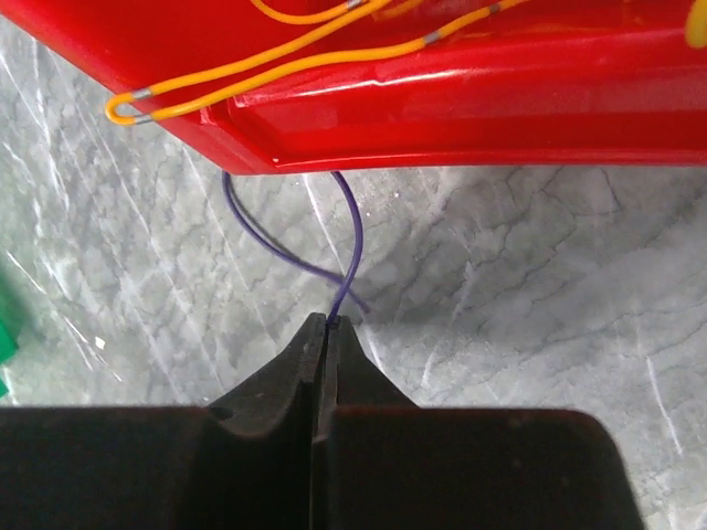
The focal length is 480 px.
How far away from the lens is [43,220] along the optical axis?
0.654ft

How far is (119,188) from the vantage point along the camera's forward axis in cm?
17.3

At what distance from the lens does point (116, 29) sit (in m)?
0.068

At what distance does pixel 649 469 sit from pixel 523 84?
4.75 inches

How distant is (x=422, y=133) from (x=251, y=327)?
0.114 meters

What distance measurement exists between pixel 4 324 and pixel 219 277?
159 millimetres

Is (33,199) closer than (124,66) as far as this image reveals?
No

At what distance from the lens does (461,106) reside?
0.077 metres

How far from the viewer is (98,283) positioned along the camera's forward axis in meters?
0.201

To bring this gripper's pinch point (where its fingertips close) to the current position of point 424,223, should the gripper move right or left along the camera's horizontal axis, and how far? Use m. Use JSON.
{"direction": "right", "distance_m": 0.027}

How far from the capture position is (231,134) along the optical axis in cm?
8.9

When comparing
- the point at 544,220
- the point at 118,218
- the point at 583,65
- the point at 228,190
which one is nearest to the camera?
the point at 583,65

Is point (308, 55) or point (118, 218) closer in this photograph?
point (308, 55)

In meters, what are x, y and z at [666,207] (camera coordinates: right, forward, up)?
(0.069, 0.106, 0.013)

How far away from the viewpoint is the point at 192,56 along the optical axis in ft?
0.259

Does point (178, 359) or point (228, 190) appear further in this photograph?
point (178, 359)

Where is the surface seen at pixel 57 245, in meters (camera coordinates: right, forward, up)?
(-0.126, 0.202, 0.008)

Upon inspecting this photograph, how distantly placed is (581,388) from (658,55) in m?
0.097

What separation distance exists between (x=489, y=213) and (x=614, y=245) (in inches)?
1.18

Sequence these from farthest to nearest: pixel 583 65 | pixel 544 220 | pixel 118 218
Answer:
pixel 118 218
pixel 544 220
pixel 583 65

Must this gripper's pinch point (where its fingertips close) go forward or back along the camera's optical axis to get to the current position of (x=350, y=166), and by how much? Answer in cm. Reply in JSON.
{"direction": "back", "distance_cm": 5.3}

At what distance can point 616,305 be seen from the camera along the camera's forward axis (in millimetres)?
119

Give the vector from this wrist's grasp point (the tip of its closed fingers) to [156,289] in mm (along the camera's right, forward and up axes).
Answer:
(-70, 39, 8)

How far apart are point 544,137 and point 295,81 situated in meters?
0.042

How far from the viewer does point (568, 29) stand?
0.067m

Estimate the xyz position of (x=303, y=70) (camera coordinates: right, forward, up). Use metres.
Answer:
(-0.008, 0.080, 0.033)

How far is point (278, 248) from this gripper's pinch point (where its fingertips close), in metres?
0.029
